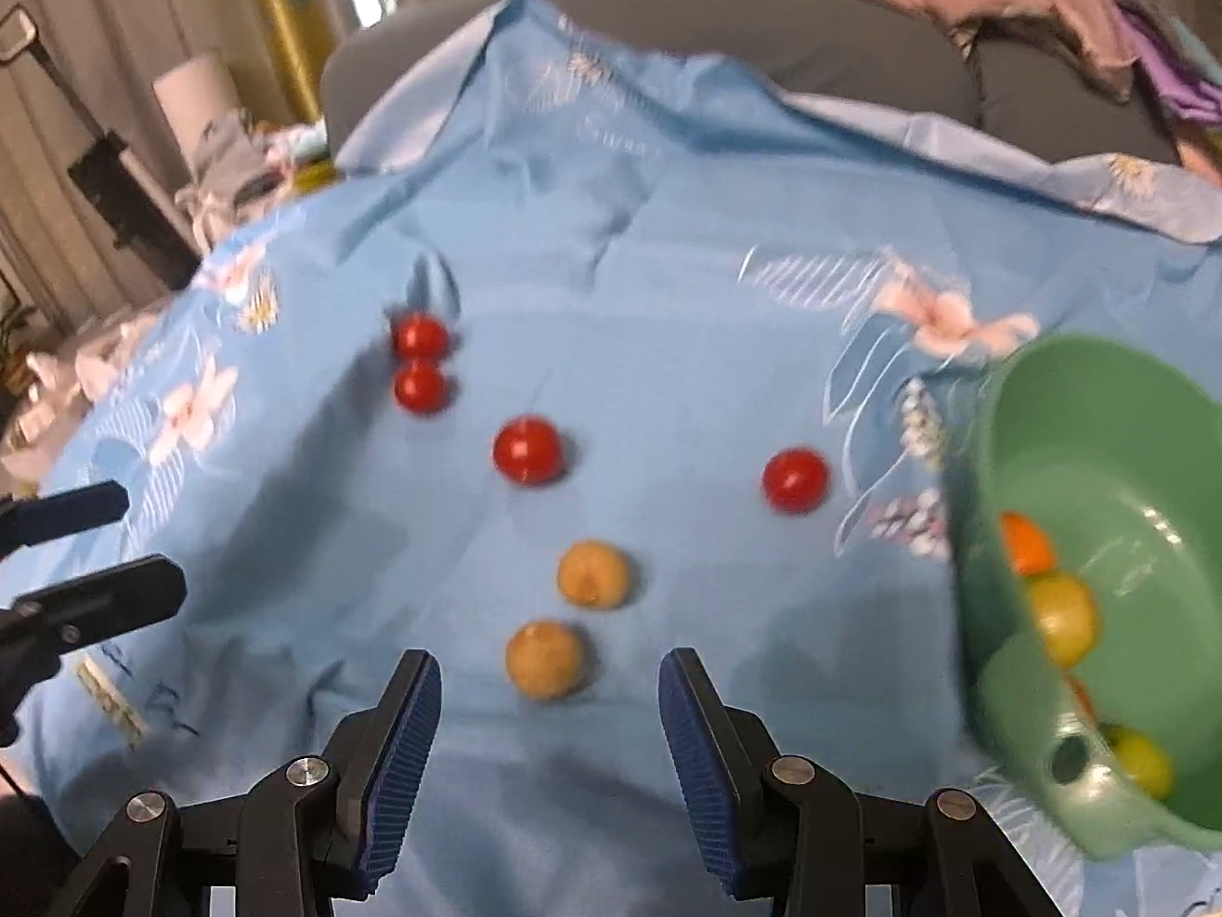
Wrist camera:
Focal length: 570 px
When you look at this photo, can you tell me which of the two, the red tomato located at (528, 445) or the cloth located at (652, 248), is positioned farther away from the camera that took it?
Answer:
The cloth.
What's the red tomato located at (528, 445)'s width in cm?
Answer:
Approximately 3.0 centimetres.
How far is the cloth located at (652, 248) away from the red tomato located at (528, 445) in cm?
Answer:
Approximately 15.9 centimetres.
